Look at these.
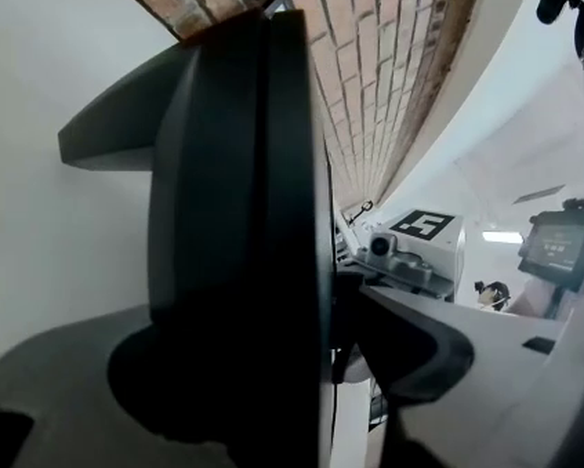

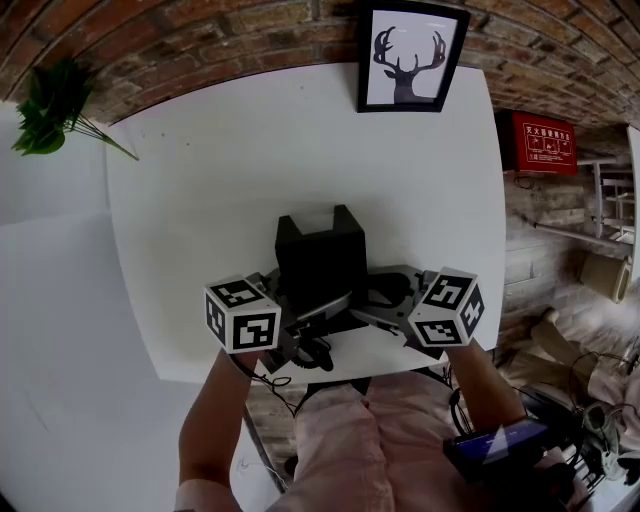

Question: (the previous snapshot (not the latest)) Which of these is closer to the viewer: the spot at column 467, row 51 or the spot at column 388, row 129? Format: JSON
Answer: {"estimate": "spot at column 467, row 51"}

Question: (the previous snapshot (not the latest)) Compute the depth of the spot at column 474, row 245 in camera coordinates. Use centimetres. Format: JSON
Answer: {"estimate_cm": 312.2}

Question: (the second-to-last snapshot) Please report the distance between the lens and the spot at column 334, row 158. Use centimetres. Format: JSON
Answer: {"estimate_cm": 95.8}

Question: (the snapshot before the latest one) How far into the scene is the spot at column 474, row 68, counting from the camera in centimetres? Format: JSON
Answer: {"estimate_cm": 38.6}

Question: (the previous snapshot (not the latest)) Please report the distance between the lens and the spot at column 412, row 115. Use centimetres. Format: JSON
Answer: {"estimate_cm": 80.6}

